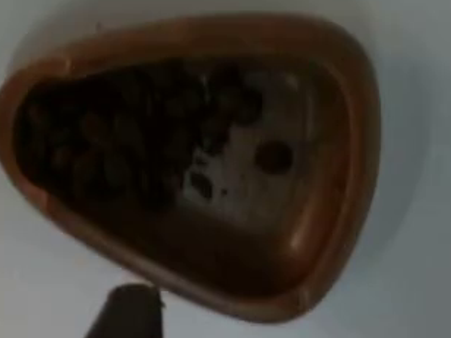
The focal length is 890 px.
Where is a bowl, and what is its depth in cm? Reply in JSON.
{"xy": [258, 252], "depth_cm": 23.2}
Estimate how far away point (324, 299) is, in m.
0.239
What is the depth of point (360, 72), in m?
0.214
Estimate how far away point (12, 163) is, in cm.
21.6
